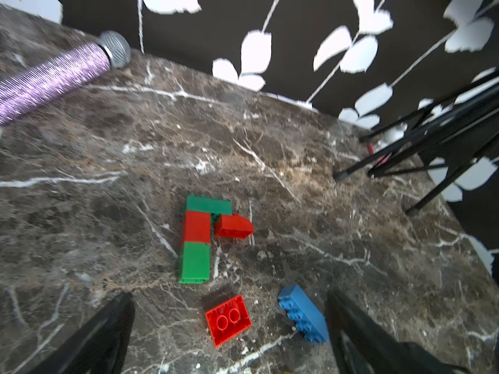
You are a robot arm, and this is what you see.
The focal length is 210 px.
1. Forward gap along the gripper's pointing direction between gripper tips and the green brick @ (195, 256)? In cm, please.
11.9 centimetres
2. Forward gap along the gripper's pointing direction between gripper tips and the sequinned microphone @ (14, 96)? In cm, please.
21.5 centimetres
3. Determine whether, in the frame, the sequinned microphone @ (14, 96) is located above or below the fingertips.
above
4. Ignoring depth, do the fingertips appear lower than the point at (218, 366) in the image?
no
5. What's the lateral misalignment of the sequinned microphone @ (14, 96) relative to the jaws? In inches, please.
10.4 inches left
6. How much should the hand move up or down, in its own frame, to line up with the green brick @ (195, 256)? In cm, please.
9.5 centimetres down
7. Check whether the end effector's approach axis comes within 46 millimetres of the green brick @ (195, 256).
no
